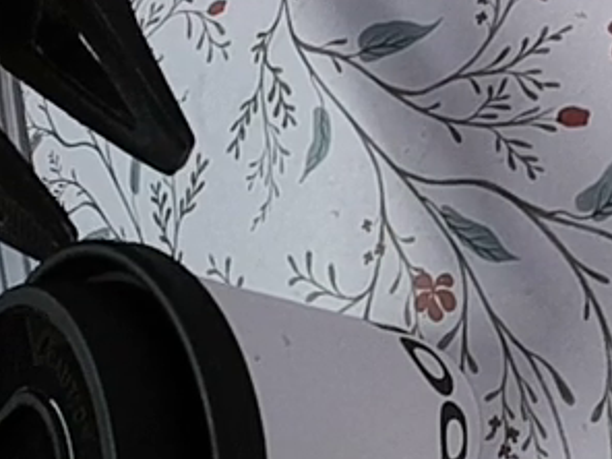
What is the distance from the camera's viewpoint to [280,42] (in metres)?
0.267

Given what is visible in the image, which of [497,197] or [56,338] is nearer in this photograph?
[56,338]

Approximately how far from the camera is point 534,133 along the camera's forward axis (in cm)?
19.4

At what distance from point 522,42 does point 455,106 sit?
29 millimetres

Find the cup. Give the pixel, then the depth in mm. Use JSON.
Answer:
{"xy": [369, 445], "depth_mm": 136}

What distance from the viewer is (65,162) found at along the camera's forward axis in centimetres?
35.8

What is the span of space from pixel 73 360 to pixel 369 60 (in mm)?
162

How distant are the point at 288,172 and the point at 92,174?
13.1 centimetres

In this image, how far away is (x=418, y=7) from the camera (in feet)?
0.746

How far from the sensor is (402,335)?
0.575 ft

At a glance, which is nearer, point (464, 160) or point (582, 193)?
point (582, 193)

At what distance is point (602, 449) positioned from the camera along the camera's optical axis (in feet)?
0.548

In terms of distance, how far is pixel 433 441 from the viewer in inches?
6.42

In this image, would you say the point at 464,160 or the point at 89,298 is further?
the point at 464,160

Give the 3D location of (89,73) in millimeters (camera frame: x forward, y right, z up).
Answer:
(180, -57, 42)

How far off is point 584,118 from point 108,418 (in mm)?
150

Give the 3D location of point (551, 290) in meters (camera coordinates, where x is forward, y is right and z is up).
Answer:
(0.184, 0.067, -0.016)

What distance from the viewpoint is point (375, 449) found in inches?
5.43
